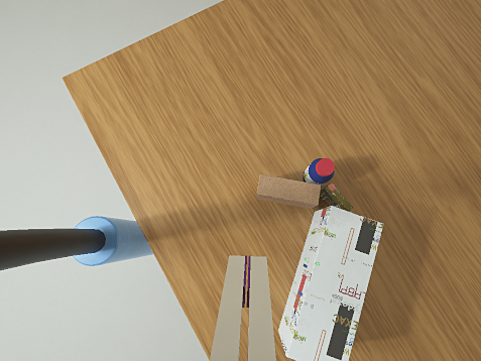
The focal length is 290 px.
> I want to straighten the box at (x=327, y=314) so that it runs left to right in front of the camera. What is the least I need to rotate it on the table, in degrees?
Approximately 70 degrees
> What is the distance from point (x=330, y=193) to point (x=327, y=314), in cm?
Approximately 19 centimeters
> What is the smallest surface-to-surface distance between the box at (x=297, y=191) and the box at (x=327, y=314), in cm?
Approximately 1 centimeter
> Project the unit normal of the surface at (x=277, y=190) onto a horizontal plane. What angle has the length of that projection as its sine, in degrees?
Approximately 0 degrees
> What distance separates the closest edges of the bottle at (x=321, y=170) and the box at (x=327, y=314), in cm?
Approximately 5 centimeters
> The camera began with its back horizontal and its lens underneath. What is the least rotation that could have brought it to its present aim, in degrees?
Approximately 11 degrees
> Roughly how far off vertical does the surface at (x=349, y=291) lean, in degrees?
Approximately 90 degrees
